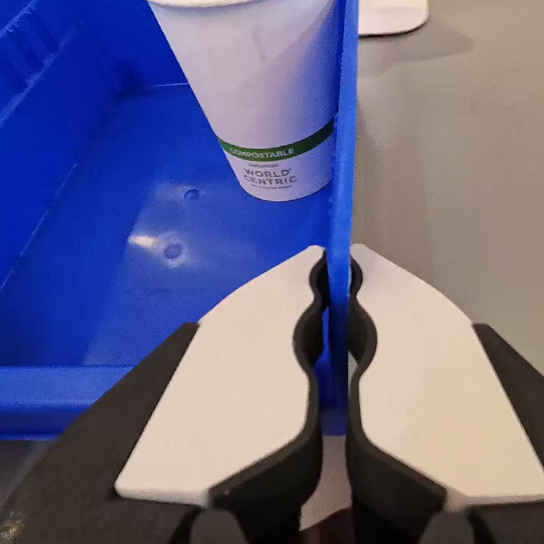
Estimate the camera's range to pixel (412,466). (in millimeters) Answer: 63 mm
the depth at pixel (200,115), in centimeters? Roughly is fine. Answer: 33 cm
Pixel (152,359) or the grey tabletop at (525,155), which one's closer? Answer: Pixel (152,359)
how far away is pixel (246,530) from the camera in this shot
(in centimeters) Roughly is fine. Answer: 7 cm
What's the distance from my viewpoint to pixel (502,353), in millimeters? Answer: 81 mm
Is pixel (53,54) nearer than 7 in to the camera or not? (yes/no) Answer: No
